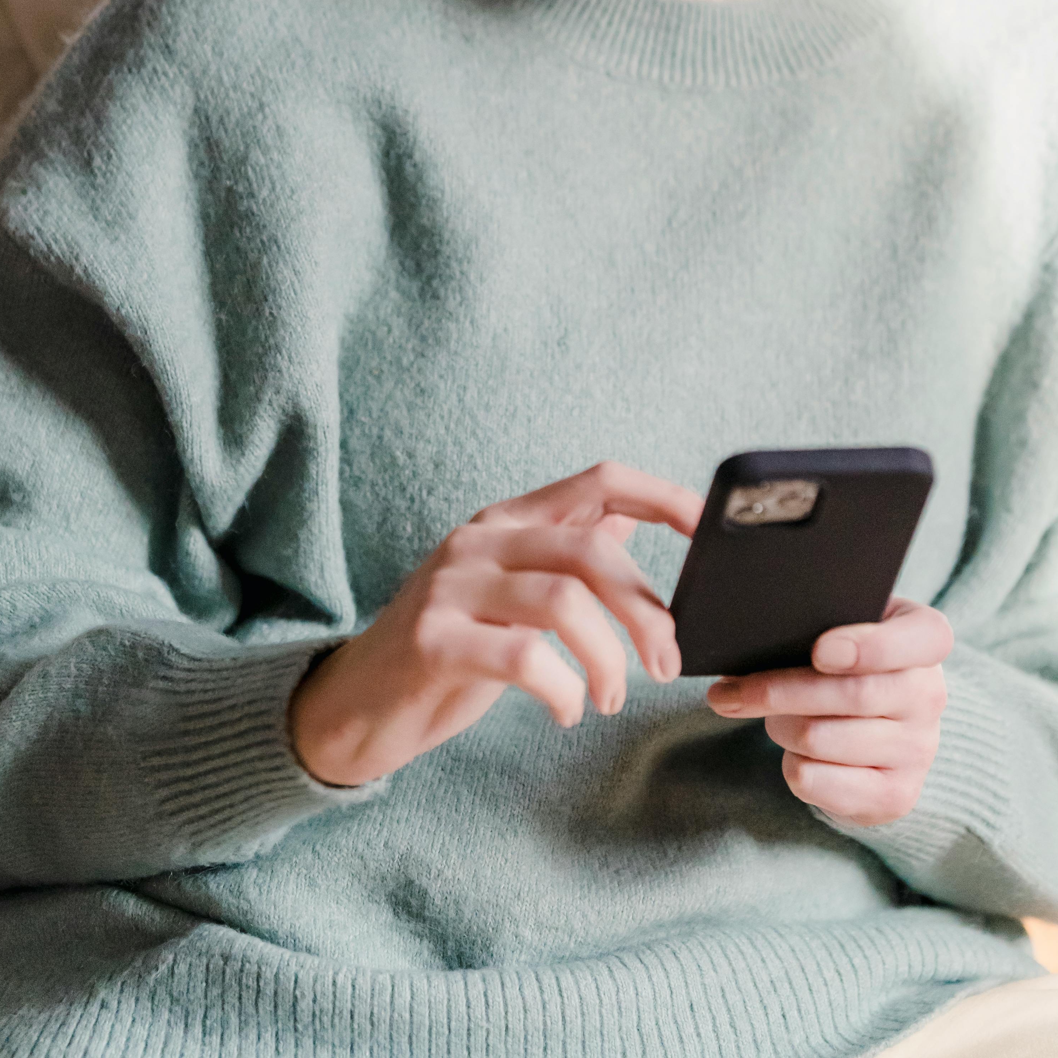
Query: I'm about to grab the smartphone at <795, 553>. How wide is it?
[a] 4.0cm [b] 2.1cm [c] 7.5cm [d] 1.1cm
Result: [c]
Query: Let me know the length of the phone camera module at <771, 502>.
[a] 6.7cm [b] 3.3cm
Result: [b]
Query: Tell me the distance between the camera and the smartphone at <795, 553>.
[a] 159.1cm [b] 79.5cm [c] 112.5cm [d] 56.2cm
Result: [d]
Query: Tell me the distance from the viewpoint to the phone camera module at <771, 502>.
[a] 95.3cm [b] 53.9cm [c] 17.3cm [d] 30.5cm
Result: [b]
